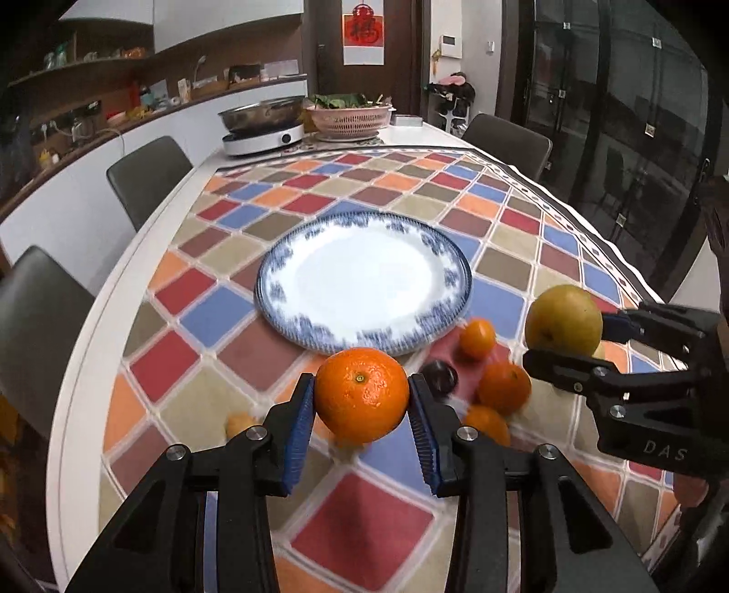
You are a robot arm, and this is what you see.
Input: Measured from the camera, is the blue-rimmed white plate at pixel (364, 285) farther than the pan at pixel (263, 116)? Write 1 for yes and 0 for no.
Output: 0
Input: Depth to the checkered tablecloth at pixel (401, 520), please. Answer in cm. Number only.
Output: 13.8
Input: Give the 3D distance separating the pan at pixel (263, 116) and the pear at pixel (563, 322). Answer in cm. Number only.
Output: 78.0
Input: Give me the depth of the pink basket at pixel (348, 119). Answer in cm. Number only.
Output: 61.3
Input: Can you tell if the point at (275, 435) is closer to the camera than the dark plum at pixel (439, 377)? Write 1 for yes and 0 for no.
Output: 1
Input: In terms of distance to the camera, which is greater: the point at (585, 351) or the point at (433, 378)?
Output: point at (433, 378)
